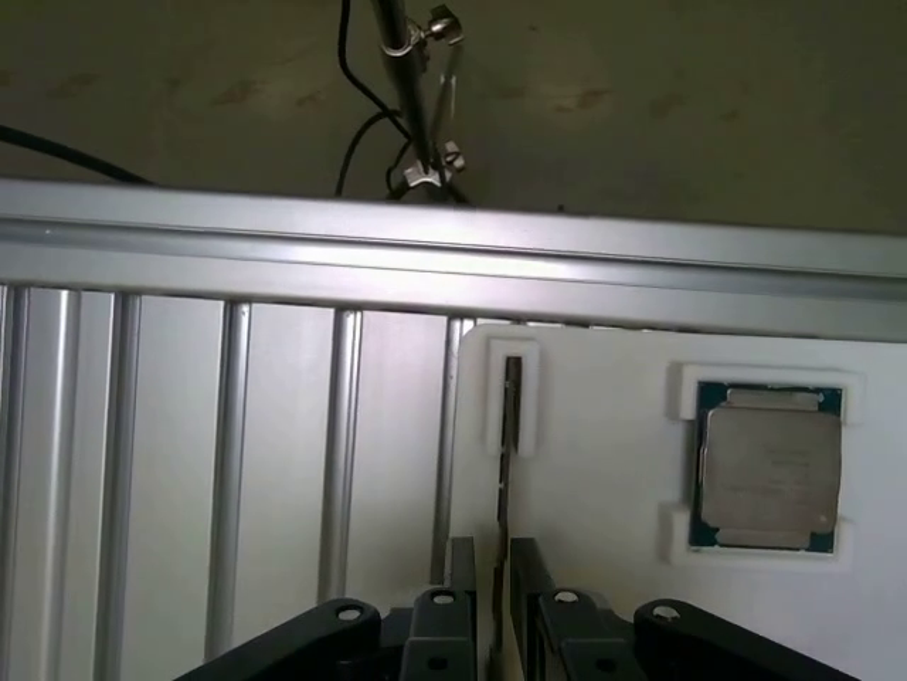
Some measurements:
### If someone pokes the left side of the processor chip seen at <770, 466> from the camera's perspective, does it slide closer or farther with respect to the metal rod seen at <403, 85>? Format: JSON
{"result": "farther"}

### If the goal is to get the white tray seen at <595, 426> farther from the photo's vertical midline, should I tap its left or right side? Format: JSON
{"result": "left"}

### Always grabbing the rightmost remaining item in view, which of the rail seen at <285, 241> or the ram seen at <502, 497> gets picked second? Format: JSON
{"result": "the rail"}

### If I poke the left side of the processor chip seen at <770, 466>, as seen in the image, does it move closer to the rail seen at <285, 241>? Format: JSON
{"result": "no"}

